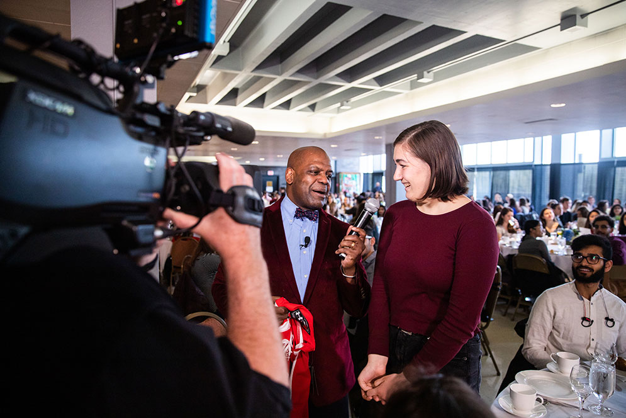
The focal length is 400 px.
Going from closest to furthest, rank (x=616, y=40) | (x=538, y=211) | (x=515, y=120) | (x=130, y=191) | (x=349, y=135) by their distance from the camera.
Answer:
(x=130, y=191) → (x=616, y=40) → (x=515, y=120) → (x=349, y=135) → (x=538, y=211)

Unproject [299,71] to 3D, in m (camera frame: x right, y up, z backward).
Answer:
(-0.21, 2.05, -5.97)

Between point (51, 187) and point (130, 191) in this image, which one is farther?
point (130, 191)

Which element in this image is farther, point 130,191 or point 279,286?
point 279,286

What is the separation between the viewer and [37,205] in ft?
1.50

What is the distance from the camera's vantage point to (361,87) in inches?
274

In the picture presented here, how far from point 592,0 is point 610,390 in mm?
3661

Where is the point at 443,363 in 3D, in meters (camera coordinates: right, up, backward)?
(0.46, -0.55, -1.42)

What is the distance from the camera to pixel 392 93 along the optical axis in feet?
25.3

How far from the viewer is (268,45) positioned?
4.51 meters

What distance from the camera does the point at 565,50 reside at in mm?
4984

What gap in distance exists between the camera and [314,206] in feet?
6.33

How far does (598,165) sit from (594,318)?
15001mm

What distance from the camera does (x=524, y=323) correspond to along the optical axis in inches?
122

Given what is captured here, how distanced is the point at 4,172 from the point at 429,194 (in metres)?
1.34

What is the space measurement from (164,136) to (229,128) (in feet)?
0.59

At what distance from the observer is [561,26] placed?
13.2 feet

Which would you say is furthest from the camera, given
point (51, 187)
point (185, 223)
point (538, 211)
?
point (538, 211)

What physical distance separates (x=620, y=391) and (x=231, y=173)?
1.87 metres

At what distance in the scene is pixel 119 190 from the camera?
0.54m

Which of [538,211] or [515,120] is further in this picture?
[538,211]

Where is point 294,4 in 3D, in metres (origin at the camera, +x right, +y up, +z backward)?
(-0.18, 2.01, -3.95)

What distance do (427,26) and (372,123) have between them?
14.3 feet
